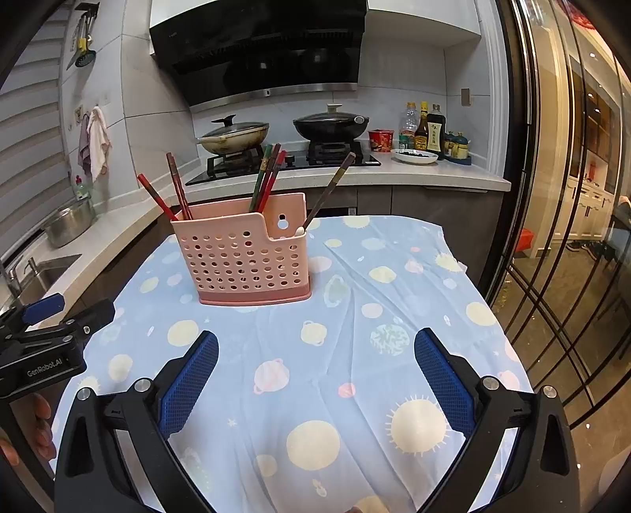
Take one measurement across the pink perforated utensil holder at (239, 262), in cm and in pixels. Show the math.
True span ≈ 15.9 cm
Edge pixels: (237, 198), (248, 305)
Apparent span = sqrt((248 - 237)^2 + (305 - 198)^2) = 108 px
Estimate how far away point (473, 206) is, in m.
0.787
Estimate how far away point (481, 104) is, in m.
0.725
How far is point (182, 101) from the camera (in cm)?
92.7
